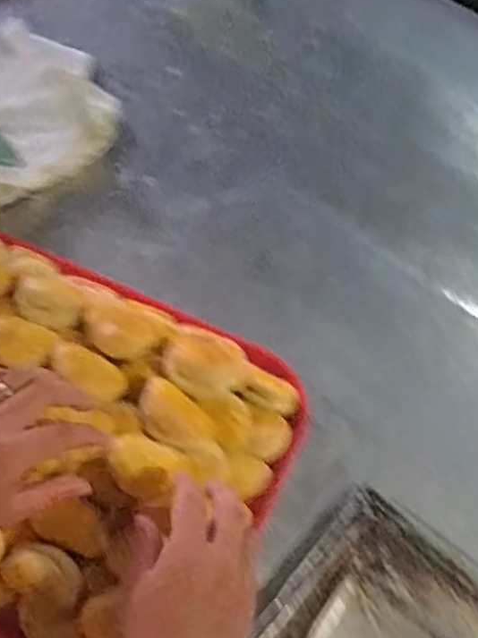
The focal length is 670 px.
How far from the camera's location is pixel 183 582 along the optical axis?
1.360 ft

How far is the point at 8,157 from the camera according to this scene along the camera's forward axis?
0.756 meters

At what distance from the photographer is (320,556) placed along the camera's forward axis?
1.890ft

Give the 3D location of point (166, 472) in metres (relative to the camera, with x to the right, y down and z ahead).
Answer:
(-0.058, 0.123, 0.519)

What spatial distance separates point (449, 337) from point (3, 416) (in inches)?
18.48

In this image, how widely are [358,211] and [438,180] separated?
0.104 meters

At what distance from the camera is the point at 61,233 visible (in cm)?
73.8

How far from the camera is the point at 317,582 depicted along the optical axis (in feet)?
1.851

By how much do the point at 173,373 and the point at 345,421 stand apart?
19.6 cm

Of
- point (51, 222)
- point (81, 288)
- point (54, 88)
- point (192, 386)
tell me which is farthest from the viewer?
point (54, 88)

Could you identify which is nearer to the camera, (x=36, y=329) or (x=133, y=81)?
(x=36, y=329)

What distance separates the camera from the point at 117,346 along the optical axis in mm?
583

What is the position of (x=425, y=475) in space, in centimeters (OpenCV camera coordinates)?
(17.5, 15.3, 65.8)

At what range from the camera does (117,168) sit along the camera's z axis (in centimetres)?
77.6

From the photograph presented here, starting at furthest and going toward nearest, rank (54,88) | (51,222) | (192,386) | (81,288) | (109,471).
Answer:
(54,88) → (51,222) → (81,288) → (192,386) → (109,471)

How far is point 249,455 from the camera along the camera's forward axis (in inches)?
23.40

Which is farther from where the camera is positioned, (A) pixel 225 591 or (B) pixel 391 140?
(B) pixel 391 140

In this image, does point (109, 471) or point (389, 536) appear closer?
point (109, 471)

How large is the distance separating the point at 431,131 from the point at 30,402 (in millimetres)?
620

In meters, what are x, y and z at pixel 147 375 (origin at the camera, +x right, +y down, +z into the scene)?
(-0.082, 0.051, 0.579)

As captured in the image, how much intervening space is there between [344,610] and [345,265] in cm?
36.8

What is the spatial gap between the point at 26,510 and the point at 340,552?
278mm

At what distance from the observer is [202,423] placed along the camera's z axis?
55.1 cm
